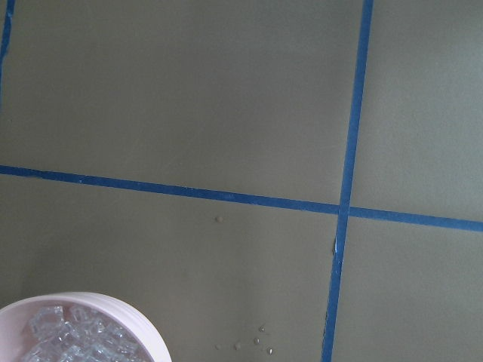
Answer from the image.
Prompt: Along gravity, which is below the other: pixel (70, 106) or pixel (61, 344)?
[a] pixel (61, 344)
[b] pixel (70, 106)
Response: b

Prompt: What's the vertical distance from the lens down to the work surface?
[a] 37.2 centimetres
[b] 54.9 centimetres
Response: a

